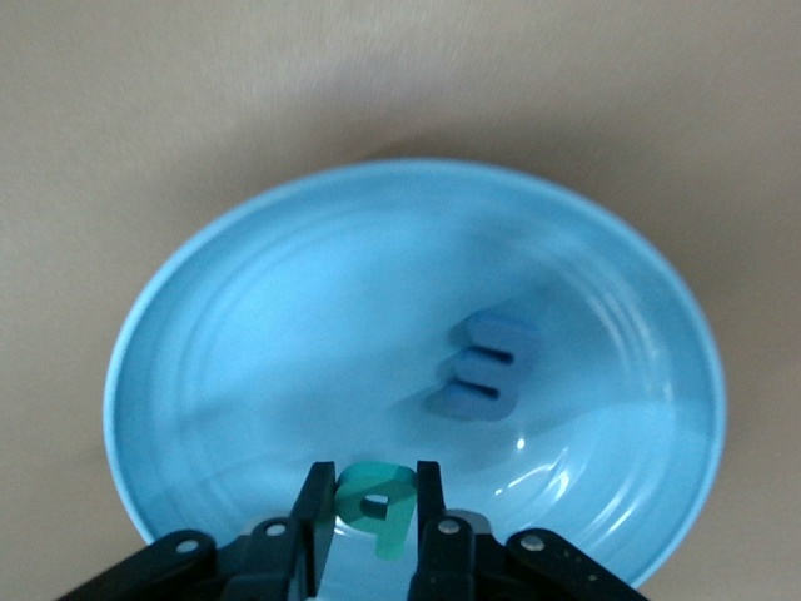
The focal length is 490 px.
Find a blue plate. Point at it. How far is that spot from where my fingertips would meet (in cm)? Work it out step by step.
Where the fingertips would meet: at (373, 489), depth ≈ 16.4 cm
Blue plate: at (288, 344), depth ≈ 15.9 cm
Ahead = object depth - fingertip depth = 15.9 - 16.4 = -0.5 cm
Right of the fingertips ≈ -2.8 cm
Down from the fingertips ≈ -5.0 cm
Distance = √(ahead² + right² + down²) = √((-0.5)² + (-2.8)² + (-5.0)²) = 5.8 cm
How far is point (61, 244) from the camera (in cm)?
15.3
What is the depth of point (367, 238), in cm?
14.3
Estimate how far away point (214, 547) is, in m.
0.111
